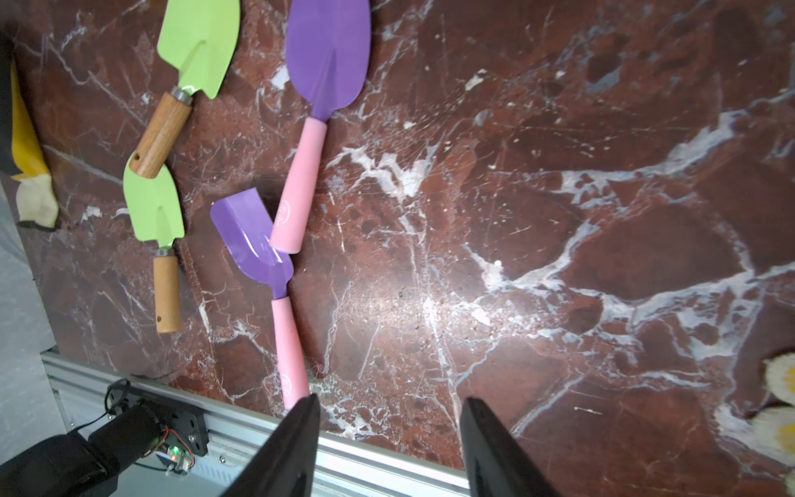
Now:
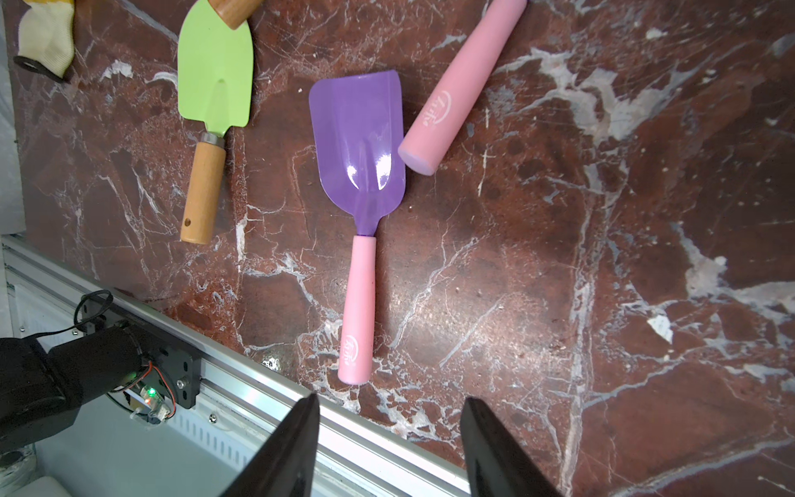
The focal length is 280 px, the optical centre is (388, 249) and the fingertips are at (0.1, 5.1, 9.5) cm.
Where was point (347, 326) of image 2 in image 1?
[281, 367]
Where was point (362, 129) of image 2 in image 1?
[251, 226]
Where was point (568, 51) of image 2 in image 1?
[364, 145]
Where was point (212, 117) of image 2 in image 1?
[160, 235]
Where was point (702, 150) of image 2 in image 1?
[461, 193]
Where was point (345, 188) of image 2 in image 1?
[259, 266]
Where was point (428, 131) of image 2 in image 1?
[281, 229]
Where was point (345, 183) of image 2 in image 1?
[257, 262]
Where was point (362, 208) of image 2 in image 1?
[273, 278]
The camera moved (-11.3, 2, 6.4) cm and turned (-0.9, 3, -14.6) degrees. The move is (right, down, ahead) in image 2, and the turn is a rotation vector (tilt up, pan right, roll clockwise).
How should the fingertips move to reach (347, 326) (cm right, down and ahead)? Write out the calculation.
In image 1: (281, 367)
Lens distortion: small
With the camera's turn undone = (281, 367) rotated by (0.9, -3, 14.6) degrees = (238, 332)
Shift in x = 238 - 347 = -109 px
Pixels from centre = 238 - 388 = -150 px
Depth = (focal length × move right - pixels from centre × move ahead) / shift = (280 × (-11.3) - (-150) × 6.4) / (-109) = (-3164 - (-960)) / (-109) = -2204 / (-109) = 20.2 cm
Right of the camera ≈ -3.0 cm
Down from the camera ≈ 5.2 cm
From the fingertips = (right, down, depth) - fingertips = (-3.0, 5.2, 20.2) - (0.1, 5.1, 9.5) = (-3.1, 0.1, 10.7) cm
Between the fingers? no
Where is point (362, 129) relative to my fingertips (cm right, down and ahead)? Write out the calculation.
In image 1: (251, 226)
Lens distortion: small
With the camera's turn undone = (251, 226) rotated by (0.9, -3, 14.6) degrees = (243, 184)
Shift in x = 243 - 362 = -119 px
Pixels from centre = 243 - 388 = -145 px
Depth = (focal length × move right - pixels from centre × move ahead) / shift = (280 × (-11.3) - (-145) × 6.4) / (-119) = (-3164 - (-928)) / (-119) = -2236 / (-119) = 18.8 cm
Right of the camera ≈ -1.8 cm
Down from the camera ≈ -7.5 cm
From the fingertips = (right, down, depth) - fingertips = (-1.8, -7.5, 18.8) - (0.1, 5.1, 9.5) = (-1.9, -12.6, 9.3) cm
Between the fingers? no
